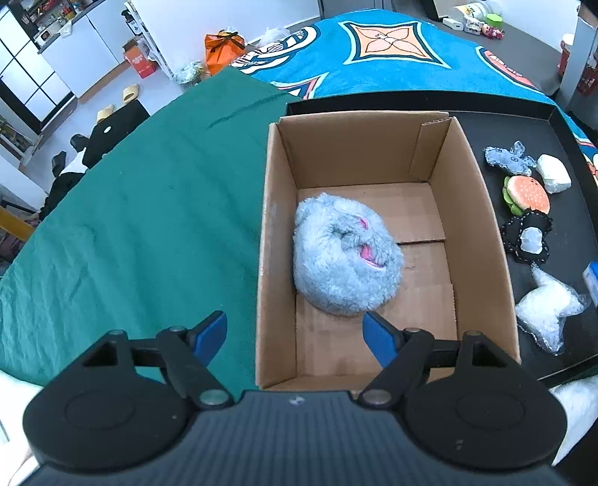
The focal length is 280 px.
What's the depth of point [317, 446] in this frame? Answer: 4.4 cm
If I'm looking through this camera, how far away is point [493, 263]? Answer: 14.5 cm
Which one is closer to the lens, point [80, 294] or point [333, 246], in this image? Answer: Point [333, 246]
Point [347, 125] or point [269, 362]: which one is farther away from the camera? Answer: Point [347, 125]
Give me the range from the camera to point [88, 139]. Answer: 129.4 cm
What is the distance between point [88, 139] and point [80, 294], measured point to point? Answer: 157.9 cm
